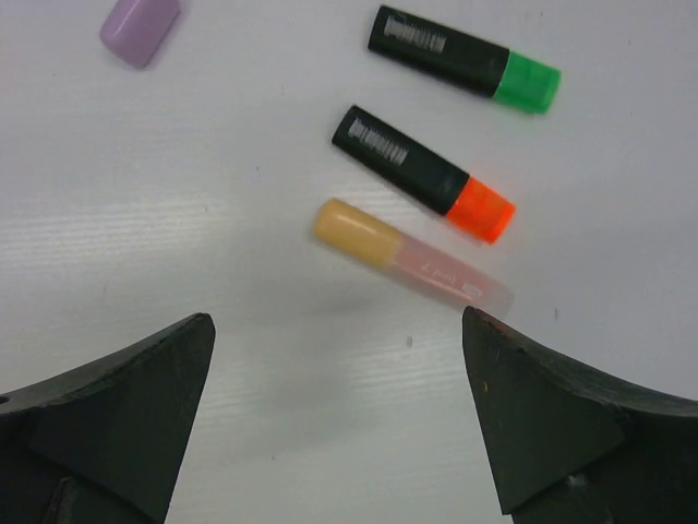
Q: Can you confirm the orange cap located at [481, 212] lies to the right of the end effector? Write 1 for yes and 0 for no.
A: 1
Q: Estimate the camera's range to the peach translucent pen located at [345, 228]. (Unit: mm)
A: About 221 mm
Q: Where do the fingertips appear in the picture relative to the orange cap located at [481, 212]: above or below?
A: Below
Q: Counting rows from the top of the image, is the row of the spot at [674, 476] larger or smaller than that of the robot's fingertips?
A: Larger
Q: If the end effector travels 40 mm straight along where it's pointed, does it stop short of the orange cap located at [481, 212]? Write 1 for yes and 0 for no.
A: 1
